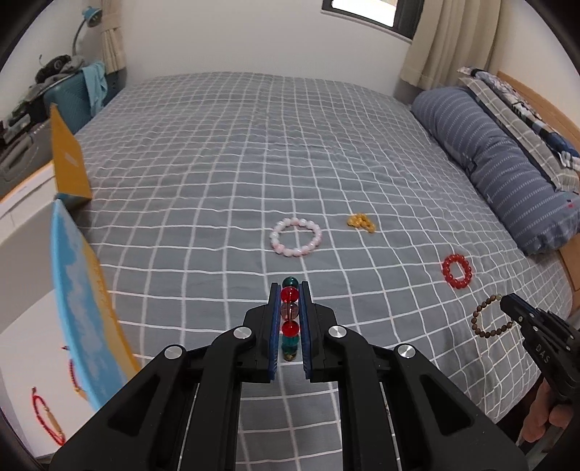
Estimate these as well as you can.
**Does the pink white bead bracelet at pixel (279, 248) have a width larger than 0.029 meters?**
Yes

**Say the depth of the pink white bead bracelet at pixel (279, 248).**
0.291 meters

